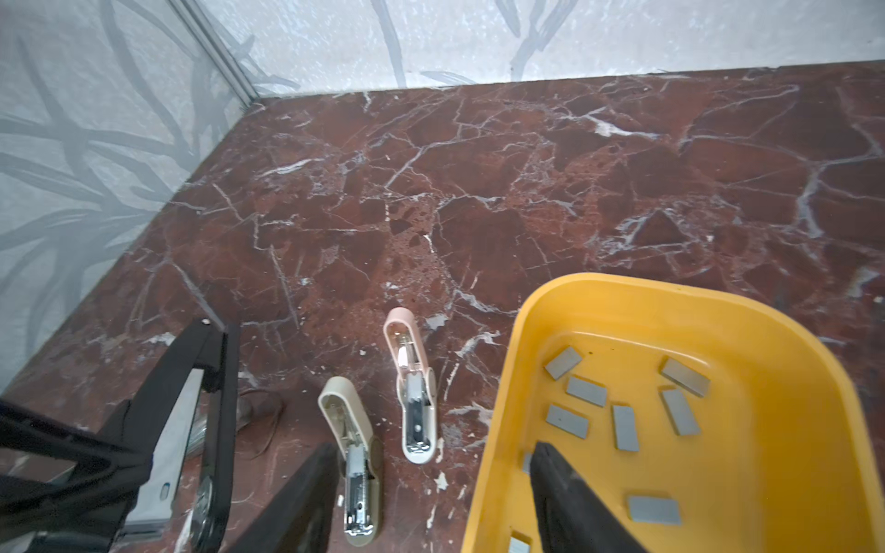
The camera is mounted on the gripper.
To push the yellow tray at (671, 291) off the farther of the photo's left and right edges, which side of it do I poke, right or left?
1: left
2: right
-> 2
For someone standing opposite the camera and facing it, is the beige stapler at (351, 455) to their left or right of the staples?
1: right
2: left
-> 1
If the left side of the image is trimmed away right up to the gripper, is the staples removed?
1: yes
2: no
-> 2
Is it false that the yellow tray at (671, 291) sits left of the photo's centre?
1: yes
2: no
-> 1
